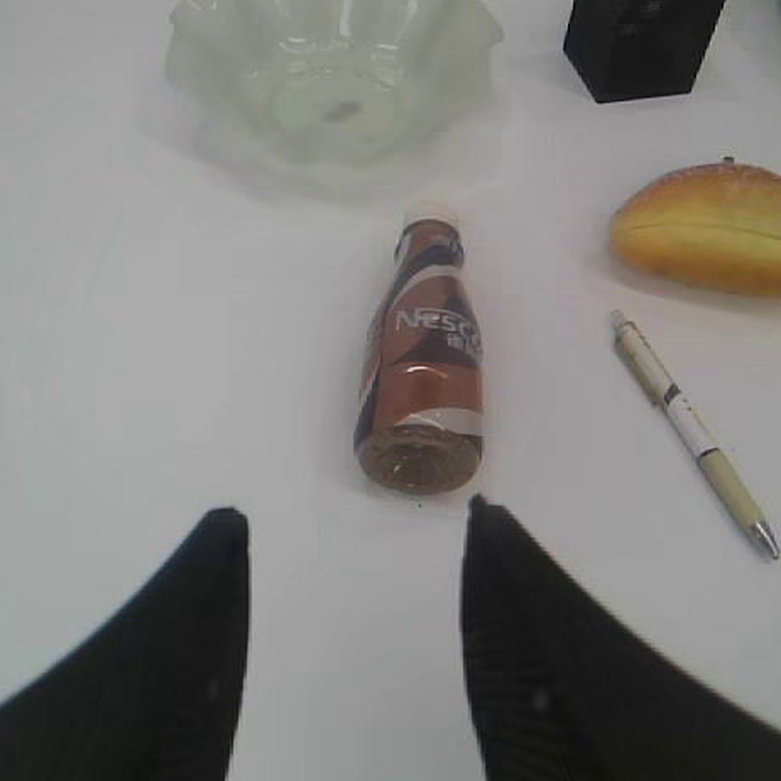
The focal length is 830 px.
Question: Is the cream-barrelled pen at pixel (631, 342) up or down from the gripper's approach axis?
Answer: down

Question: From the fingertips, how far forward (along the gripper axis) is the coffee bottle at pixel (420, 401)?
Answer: 22.5 cm

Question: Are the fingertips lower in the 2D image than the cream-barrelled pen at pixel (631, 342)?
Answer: yes

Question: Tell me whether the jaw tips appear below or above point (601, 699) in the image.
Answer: above

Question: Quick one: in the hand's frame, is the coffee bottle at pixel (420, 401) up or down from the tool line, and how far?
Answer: 7.8 cm down

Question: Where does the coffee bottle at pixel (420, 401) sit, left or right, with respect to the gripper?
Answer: right

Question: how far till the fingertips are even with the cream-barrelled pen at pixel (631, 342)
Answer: 31.3 cm

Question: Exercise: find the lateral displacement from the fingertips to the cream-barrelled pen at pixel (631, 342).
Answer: 14.9 cm right

